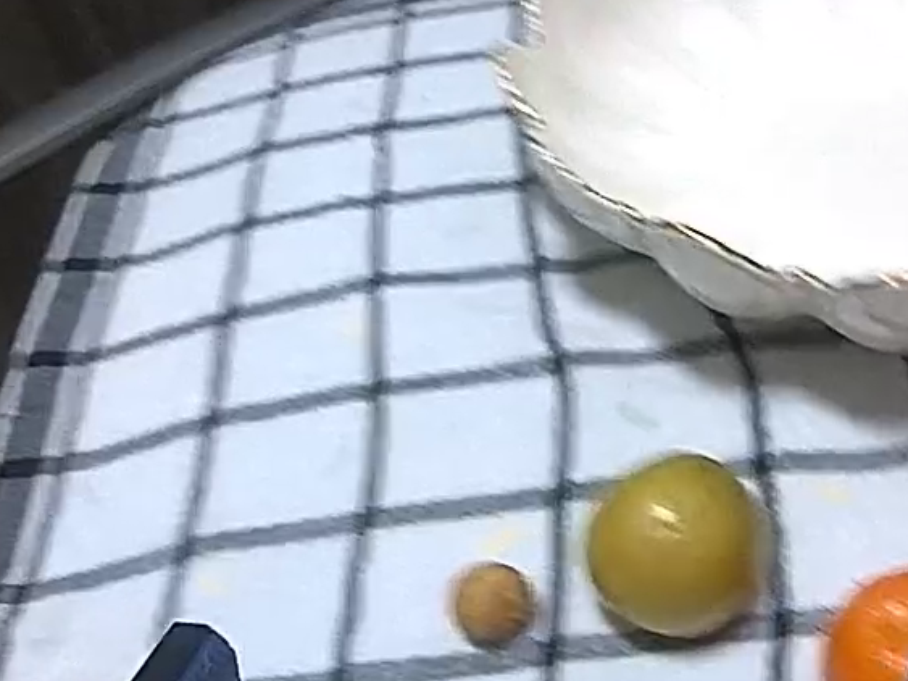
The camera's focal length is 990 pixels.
After flipping this image so left swaps with right, is the white scalloped bowl near (900, 123) on the right or left?
Answer:
Left
Which way should the wrist camera pan, left or right, to bring the yellow-green round fruit near (676, 539) to the middle of the image?
Answer:
Right
